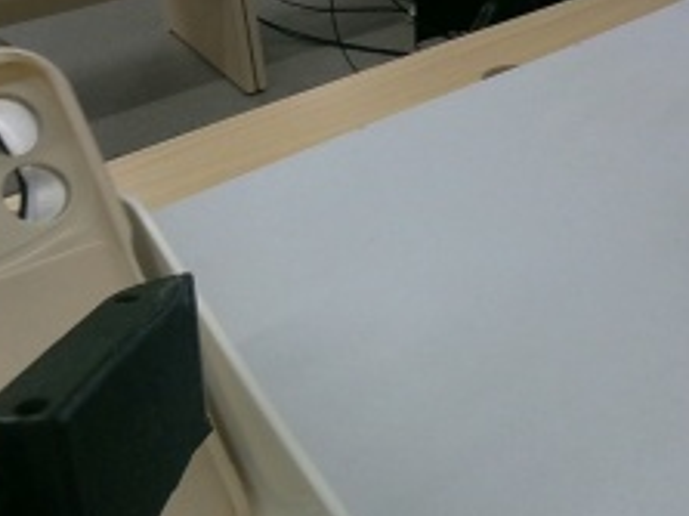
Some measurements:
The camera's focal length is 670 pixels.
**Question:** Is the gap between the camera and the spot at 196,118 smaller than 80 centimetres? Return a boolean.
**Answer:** False

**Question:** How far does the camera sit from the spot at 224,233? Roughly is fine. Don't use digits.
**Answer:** Thirty-six centimetres

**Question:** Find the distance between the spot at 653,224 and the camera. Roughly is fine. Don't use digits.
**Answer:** Thirty-four centimetres

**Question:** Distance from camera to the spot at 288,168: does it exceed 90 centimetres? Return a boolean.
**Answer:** False

